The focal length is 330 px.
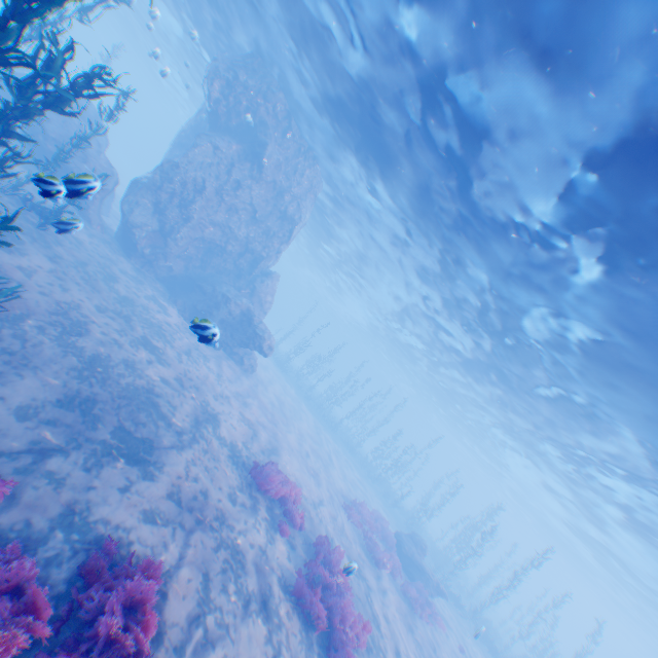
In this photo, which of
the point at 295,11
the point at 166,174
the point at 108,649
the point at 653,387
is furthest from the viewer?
the point at 166,174

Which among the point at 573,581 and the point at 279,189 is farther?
the point at 573,581

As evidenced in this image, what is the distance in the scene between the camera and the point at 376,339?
5284 centimetres

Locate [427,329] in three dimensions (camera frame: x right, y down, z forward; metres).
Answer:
(8.36, 0.04, 28.02)

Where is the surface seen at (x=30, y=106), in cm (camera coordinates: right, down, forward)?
(-582, -434, 641)

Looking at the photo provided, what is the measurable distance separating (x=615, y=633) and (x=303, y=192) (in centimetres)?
10137

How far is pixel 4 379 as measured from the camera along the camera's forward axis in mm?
6672

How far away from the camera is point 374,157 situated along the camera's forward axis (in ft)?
52.5

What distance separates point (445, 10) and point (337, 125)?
8.94m

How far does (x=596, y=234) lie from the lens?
938cm

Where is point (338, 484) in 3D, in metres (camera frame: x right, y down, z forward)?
(0.62, 9.88, 20.86)

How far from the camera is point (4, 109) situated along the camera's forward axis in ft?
20.6

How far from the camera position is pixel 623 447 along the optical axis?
1596 cm

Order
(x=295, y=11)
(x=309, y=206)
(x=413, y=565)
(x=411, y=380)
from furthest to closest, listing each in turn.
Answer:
(x=411, y=380) → (x=309, y=206) → (x=413, y=565) → (x=295, y=11)

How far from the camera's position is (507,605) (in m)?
67.1

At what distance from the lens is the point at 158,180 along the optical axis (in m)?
17.0

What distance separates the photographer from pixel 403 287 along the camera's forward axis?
25.5 metres

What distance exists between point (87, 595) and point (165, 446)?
4074mm

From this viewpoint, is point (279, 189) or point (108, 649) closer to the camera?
point (108, 649)

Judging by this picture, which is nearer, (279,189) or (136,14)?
(279,189)

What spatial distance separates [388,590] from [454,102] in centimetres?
1912

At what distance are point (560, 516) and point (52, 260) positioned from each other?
47.7 meters

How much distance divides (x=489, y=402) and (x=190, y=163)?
2788 centimetres
